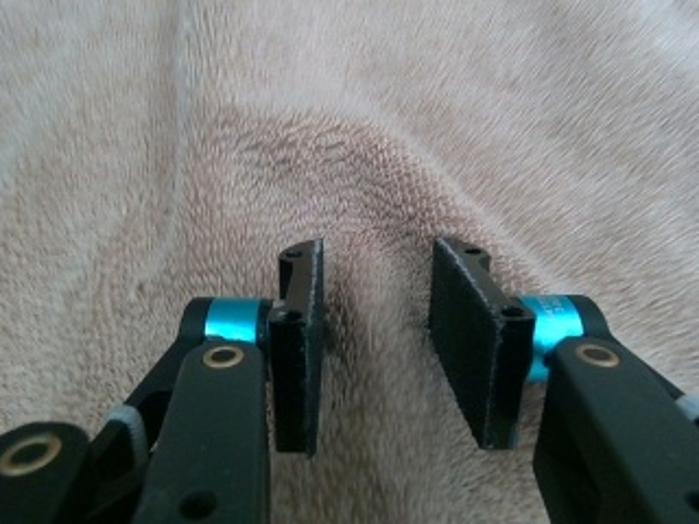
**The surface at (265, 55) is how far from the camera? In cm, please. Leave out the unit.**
14.6

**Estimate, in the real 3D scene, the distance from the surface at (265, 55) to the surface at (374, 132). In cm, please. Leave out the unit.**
5.0

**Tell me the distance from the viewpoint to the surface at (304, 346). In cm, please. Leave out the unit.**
7.3

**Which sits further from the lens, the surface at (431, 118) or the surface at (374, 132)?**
surface at (431, 118)

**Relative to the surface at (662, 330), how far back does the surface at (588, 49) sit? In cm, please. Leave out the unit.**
2.9

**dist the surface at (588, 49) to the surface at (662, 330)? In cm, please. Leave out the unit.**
9.6

